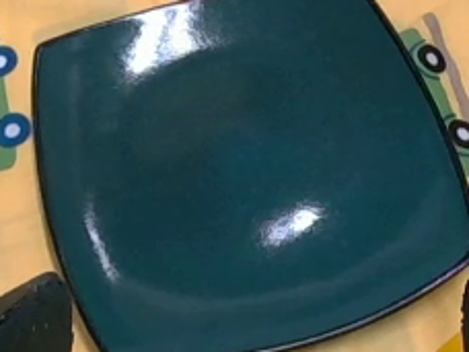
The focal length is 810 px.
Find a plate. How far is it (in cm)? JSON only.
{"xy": [249, 163], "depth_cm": 36.8}
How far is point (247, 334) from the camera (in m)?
0.338
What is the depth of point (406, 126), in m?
0.377
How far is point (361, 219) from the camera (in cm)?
35.8
